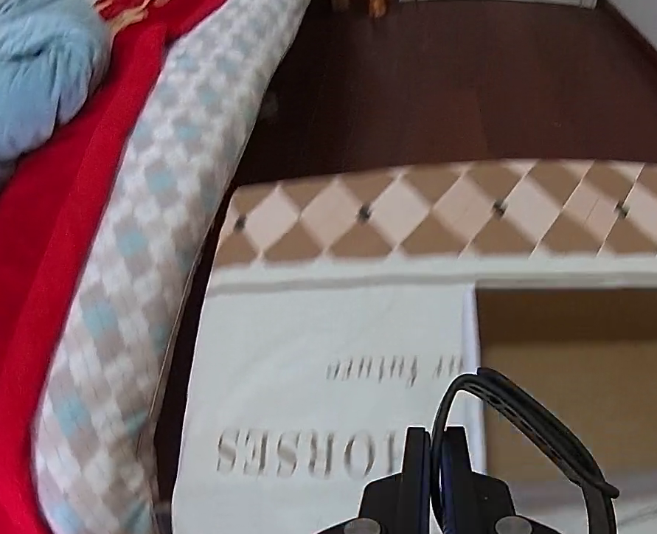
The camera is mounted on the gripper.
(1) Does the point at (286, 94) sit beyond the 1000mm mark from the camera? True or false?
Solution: true
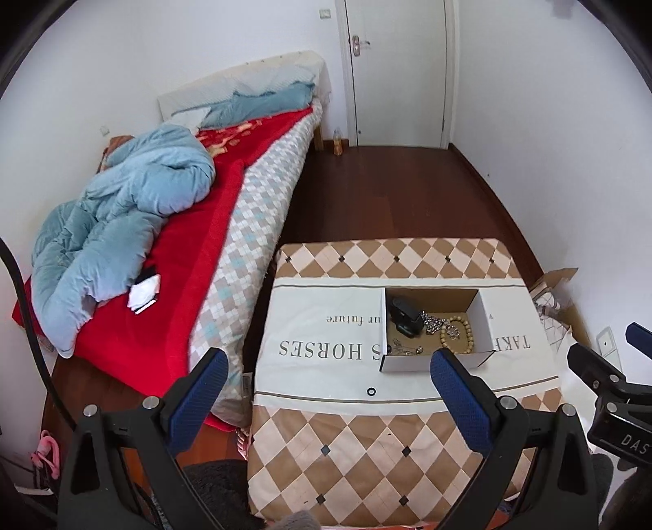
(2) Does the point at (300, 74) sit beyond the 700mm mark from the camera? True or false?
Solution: true
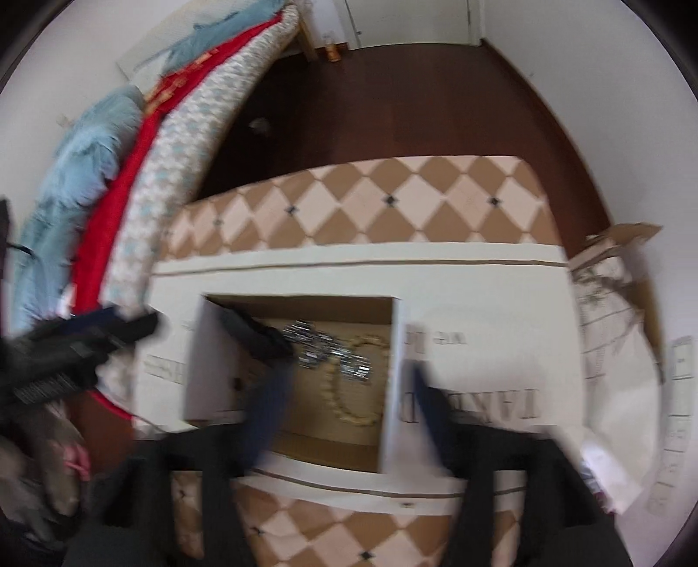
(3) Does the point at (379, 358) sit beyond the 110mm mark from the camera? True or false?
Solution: true
